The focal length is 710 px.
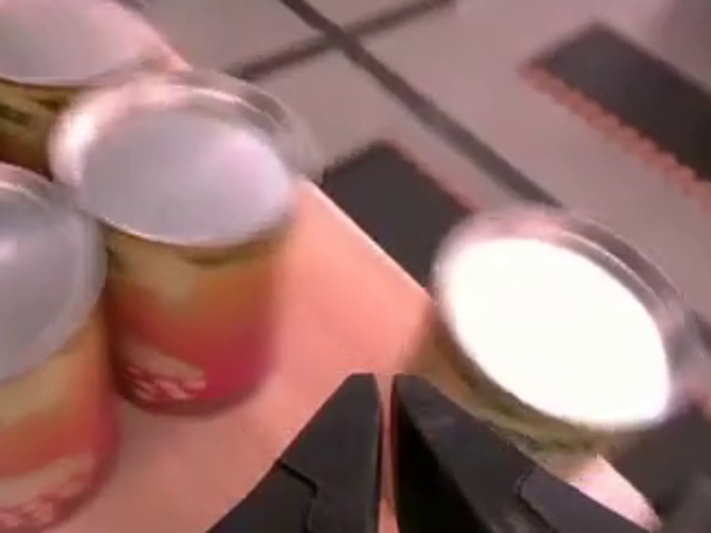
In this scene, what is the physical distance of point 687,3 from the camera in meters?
2.586

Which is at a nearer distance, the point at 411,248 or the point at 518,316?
the point at 518,316

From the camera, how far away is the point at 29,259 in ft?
0.552

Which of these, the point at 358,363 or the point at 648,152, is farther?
the point at 648,152

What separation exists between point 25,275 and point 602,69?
7.558ft

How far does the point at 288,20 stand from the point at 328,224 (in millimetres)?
1945

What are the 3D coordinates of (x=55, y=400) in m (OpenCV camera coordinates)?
(-0.073, 0.032, 0.169)

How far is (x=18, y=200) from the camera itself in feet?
0.583

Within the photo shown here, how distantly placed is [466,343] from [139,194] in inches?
3.63

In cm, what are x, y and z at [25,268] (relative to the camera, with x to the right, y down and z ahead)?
(-7.9, 0.1, 16.7)

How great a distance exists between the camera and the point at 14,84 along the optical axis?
20.2 centimetres

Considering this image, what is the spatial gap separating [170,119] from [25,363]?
84mm

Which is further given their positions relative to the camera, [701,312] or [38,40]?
[701,312]

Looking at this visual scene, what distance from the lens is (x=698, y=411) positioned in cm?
149.0

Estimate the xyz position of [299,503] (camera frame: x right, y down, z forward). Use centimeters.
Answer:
(-0.5, 2.2, 6.6)

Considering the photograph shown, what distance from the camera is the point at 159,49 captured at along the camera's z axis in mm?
225

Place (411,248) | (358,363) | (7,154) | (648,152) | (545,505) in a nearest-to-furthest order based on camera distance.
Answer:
(545,505) → (7,154) → (358,363) → (411,248) → (648,152)

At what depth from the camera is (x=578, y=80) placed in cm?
217.3

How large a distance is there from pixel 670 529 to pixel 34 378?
0.219 meters

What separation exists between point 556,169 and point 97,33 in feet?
5.850

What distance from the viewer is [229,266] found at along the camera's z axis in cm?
18.7

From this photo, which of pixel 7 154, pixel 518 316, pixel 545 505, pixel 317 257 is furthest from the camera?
pixel 317 257

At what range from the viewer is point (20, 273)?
0.544ft
